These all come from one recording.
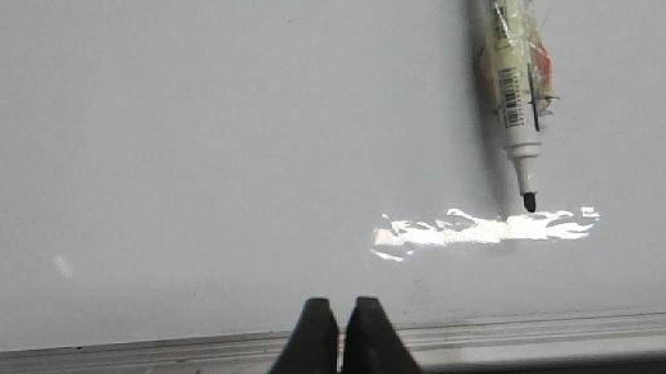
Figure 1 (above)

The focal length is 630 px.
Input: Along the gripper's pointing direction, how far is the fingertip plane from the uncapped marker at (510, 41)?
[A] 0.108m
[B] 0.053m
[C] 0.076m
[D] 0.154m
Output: [D]
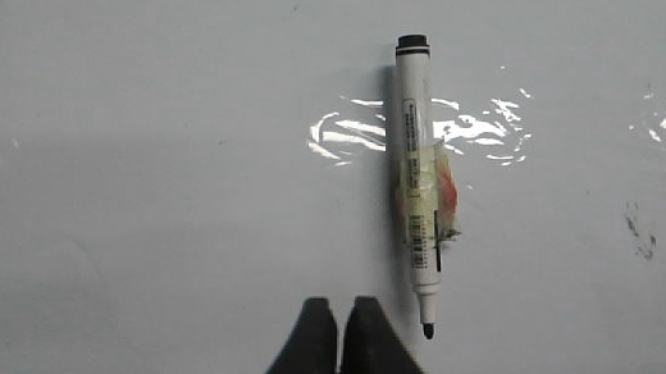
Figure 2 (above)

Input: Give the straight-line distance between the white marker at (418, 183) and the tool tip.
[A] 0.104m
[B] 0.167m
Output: [B]
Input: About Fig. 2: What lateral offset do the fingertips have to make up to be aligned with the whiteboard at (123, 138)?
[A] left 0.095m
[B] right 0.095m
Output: [A]
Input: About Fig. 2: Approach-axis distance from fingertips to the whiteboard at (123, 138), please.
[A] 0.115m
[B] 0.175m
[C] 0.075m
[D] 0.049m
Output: [B]
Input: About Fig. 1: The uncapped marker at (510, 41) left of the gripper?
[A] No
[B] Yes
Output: [A]
